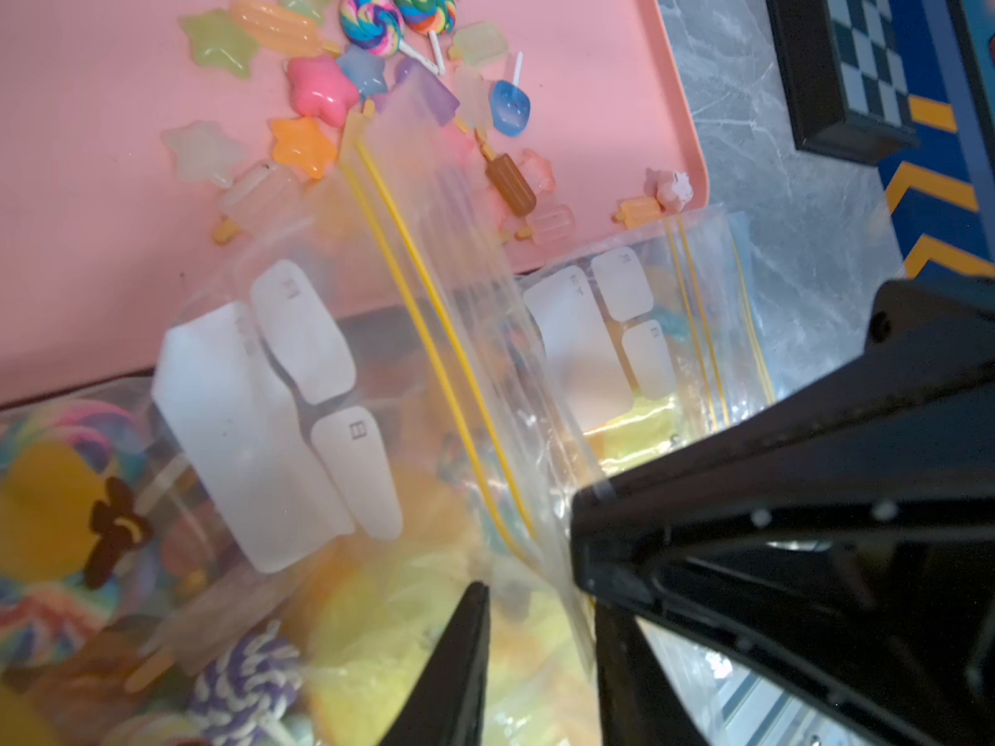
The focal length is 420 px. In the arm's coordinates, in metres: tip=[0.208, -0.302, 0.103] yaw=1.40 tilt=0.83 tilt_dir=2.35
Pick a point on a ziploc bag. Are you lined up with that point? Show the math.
Ziploc bag: at (642, 312)
Going straight down, the gripper lands at: (430, 535)
Error right in the picture ≈ 0.065 m
Error up in the picture ≈ 0.082 m
Picture right, in the arm's axes = (cos(yaw), sin(yaw)) = (cos(1.40), sin(1.40)) = (0.170, 0.985)
Picture up, in the arm's axes = (-sin(yaw), cos(yaw)) = (-0.985, 0.170)
Move = error right * picture right + error up * picture up = 0.065 * (0.170, 0.985) + 0.082 * (-0.985, 0.170) = (-0.070, 0.078) m
Goal = tip + move = (0.208, -0.302) + (-0.070, 0.078) = (0.138, -0.224) m
Distance to move = sqrt((-0.070)^2 + 0.078^2) = 0.105 m
Lined up (within 0.02 m)? 0.105 >= 0.02, so no
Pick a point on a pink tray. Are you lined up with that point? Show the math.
Pink tray: at (91, 250)
Going straight down, the gripper lands at: (430, 535)
Error right in the picture ≈ -0.108 m
Error up in the picture ≈ 0.088 m
Picture right, in the arm's axes = (cos(yaw), sin(yaw)) = (cos(1.40), sin(1.40)) = (0.170, 0.985)
Picture up, in the arm's axes = (-sin(yaw), cos(yaw)) = (-0.985, 0.170)
Move = error right * picture right + error up * picture up = -0.108 * (0.170, 0.985) + 0.088 * (-0.985, 0.170) = (-0.105, -0.091) m
Goal = tip + move = (0.208, -0.302) + (-0.105, -0.091) = (0.103, -0.393) m
Distance to move = sqrt((-0.105)^2 + (-0.091)^2) = 0.139 m
Lined up (within 0.02 m)? 0.139 >= 0.02, so no
